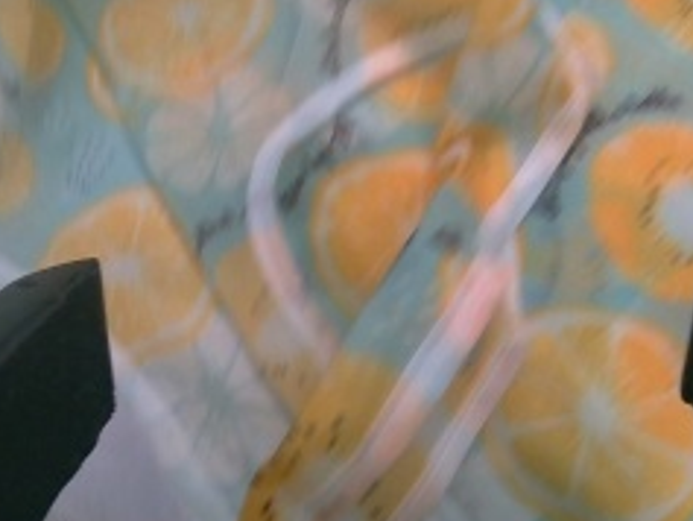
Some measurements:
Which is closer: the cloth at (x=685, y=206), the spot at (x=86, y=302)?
spot at (x=86, y=302)
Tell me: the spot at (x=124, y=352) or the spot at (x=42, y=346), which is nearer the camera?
spot at (x=42, y=346)
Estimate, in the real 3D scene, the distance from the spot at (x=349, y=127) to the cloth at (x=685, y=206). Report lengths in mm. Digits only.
87
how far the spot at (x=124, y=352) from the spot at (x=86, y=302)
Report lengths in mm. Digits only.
76
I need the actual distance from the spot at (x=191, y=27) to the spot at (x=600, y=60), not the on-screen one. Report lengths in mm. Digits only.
119
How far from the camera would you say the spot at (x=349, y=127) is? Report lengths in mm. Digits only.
173
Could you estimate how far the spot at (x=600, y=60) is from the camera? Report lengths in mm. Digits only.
171
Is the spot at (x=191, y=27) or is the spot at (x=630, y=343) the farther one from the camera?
spot at (x=191, y=27)
